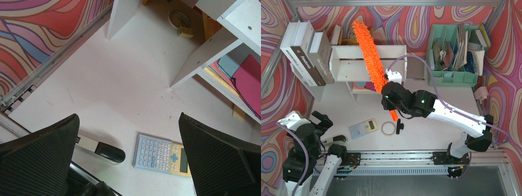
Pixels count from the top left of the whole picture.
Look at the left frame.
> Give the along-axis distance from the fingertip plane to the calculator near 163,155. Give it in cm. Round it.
6 cm
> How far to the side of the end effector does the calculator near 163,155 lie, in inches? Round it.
Right by 3 in
